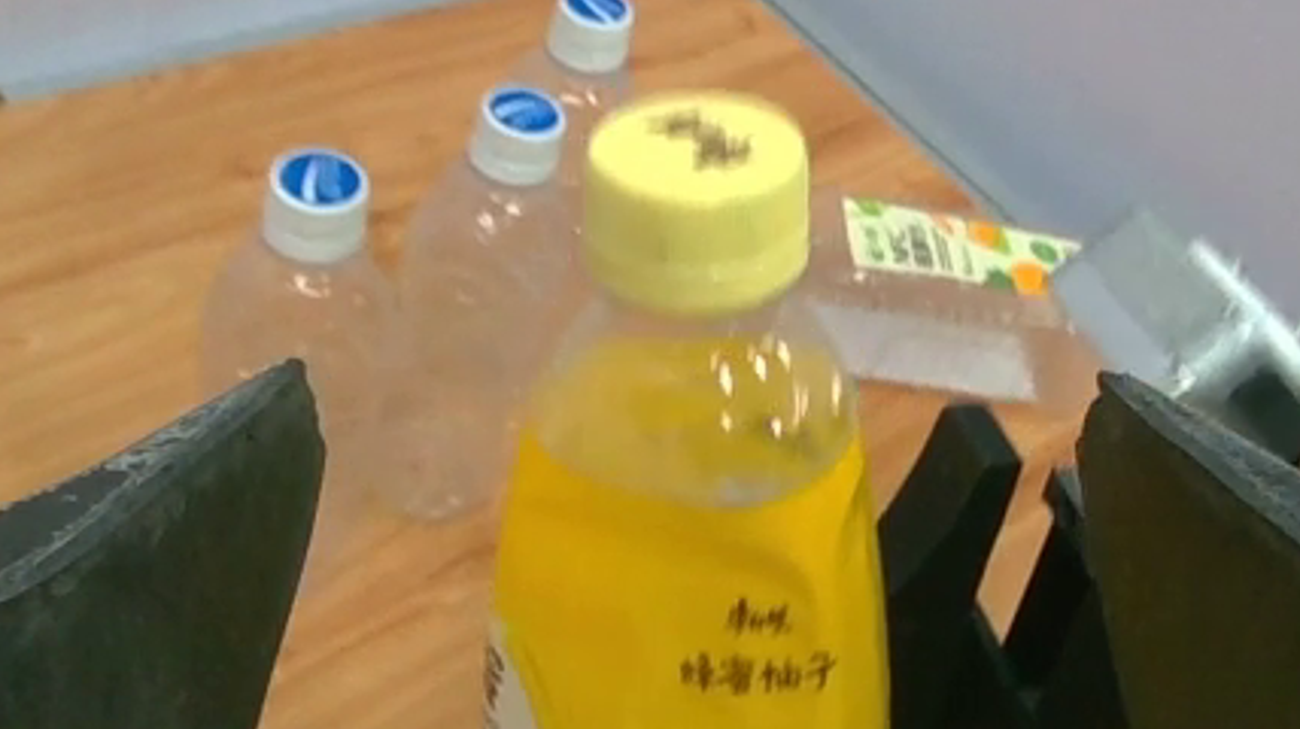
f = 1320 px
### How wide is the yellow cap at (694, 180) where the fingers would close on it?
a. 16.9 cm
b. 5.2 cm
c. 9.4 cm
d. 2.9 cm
d

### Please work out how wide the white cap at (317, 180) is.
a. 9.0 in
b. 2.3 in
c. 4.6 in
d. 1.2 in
d

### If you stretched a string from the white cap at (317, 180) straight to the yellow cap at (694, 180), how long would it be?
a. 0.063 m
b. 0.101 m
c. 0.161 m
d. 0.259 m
d

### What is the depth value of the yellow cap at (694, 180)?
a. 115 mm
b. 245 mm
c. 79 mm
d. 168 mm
d

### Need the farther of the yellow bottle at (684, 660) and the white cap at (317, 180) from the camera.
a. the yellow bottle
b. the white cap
b

